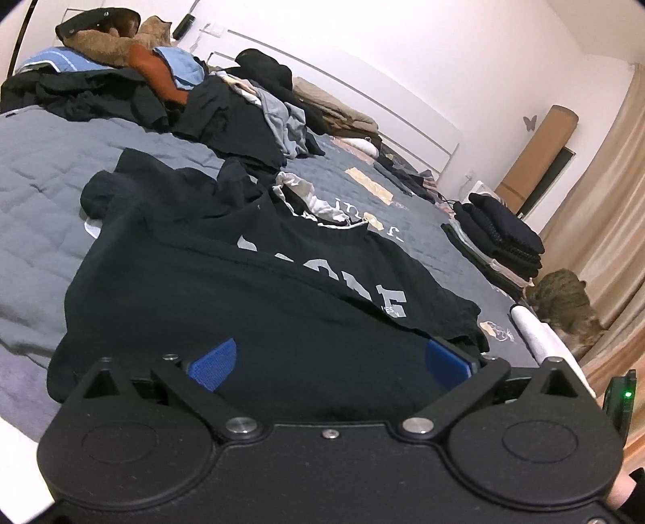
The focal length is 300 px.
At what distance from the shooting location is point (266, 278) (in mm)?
278

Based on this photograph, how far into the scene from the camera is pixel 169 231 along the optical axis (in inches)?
9.94

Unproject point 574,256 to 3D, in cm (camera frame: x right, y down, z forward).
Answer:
(144.7, -6.4, 137.0)

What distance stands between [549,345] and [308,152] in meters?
0.931

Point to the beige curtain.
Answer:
(613, 226)

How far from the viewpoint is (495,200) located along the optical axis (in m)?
0.946

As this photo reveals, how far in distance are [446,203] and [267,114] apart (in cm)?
166.9

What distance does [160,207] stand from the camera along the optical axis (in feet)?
0.969

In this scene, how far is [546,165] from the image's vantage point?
1.728 metres

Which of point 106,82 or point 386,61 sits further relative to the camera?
point 386,61

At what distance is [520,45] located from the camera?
4.978 feet

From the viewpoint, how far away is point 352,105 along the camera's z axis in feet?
5.634

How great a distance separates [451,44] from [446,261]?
1.767 meters

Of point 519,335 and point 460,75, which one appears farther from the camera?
point 460,75

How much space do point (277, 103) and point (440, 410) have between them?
82.0 cm

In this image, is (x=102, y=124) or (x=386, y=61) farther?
(x=386, y=61)

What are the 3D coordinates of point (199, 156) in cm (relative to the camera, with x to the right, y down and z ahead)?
(-23.5, -19.7, 47.9)

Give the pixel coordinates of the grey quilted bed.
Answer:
[44, 190]

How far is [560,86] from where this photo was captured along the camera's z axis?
1679 millimetres
